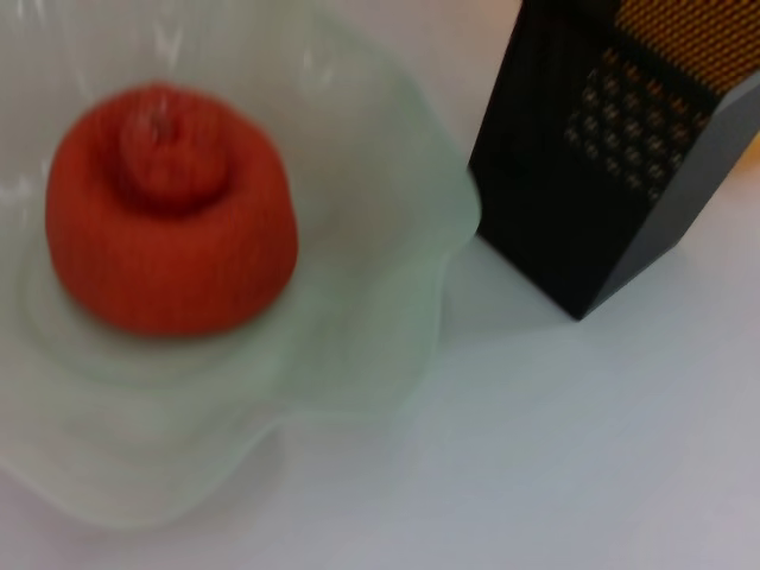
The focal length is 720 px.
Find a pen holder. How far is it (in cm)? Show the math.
Location: (594, 179)
Opposite edges: (470, 159), (736, 159)
Apparent span = 736 - 470 = 266 px
Actual span: about 9.2 cm
Distance = focal length * actual span / apparent span = 720 * 9.2 / 266 = 24.9 cm
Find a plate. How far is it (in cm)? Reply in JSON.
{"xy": [356, 344], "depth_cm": 24.1}
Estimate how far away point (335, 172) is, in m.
0.286
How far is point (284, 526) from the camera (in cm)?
22.3
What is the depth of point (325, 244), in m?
0.284
